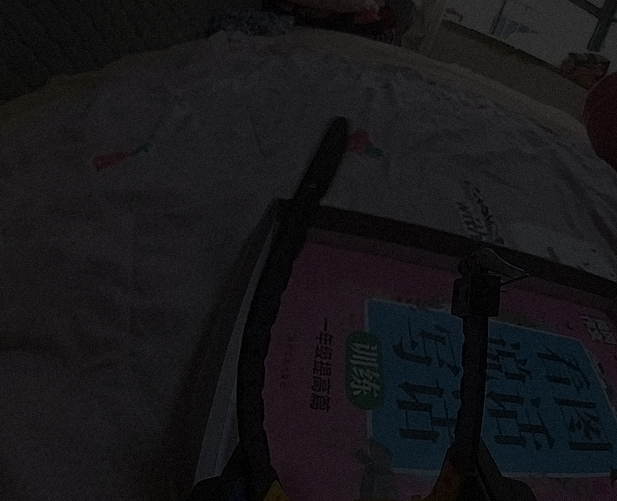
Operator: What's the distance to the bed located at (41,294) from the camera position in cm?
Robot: About 19.3 centimeters
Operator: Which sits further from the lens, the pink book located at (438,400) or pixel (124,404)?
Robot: The pink book located at (438,400)
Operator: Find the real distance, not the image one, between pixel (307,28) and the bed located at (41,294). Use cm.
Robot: About 169.6 centimeters
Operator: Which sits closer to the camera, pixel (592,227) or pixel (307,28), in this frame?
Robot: Pixel (592,227)
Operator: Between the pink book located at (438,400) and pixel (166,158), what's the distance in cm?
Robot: About 30.0 centimeters
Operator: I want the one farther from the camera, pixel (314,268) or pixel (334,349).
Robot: Pixel (314,268)
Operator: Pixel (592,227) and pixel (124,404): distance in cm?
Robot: About 55.5 centimeters
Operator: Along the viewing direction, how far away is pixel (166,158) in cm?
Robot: About 35.0 centimeters
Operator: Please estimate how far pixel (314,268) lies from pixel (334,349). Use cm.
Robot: About 6.8 centimeters
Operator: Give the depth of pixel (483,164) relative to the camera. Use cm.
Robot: About 51.1 centimeters
